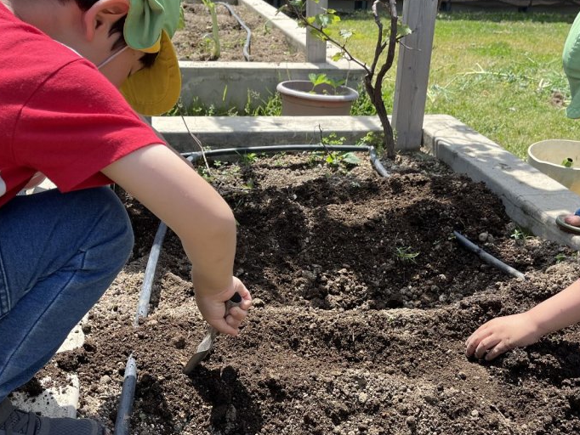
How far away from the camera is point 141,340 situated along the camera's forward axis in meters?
2.09

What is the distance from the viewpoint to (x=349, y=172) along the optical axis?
3496mm

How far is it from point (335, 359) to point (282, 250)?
2.76 feet

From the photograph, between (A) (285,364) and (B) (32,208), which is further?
(A) (285,364)

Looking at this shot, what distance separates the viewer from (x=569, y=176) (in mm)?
3445

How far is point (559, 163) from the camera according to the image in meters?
3.90

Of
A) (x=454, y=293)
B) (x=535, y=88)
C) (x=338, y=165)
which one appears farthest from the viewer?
(x=535, y=88)

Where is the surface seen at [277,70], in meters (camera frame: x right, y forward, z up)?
(-0.09, 5.24, 1.13)

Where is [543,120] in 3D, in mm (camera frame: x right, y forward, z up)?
(1966, 5311, 754)

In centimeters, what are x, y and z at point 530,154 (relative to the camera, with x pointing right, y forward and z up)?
(130, 370, 34)

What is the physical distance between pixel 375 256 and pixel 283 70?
278 centimetres

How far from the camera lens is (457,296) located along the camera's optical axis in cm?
263

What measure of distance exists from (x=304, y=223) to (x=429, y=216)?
1.81ft

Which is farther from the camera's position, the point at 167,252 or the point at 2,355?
the point at 167,252

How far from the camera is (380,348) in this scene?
2.12 meters

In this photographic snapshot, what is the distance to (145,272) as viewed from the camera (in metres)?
2.55

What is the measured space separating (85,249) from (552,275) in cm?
175

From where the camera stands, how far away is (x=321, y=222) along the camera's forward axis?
298cm

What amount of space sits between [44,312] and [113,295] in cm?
105

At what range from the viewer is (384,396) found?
1889mm

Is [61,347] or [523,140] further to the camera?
[523,140]

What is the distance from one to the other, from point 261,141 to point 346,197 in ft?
2.64

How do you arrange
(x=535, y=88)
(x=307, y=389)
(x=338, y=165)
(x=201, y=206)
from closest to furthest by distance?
1. (x=201, y=206)
2. (x=307, y=389)
3. (x=338, y=165)
4. (x=535, y=88)
